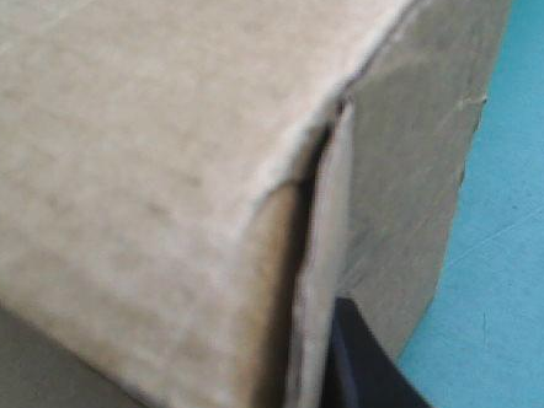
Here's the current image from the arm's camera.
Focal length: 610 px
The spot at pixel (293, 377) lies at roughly 85 mm from the camera.
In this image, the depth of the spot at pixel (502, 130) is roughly 279 mm.
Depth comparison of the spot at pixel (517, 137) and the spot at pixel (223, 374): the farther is the spot at pixel (517, 137).
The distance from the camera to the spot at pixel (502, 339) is 233 mm.
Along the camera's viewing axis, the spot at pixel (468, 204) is 262 mm out.
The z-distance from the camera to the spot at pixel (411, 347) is 235 mm.
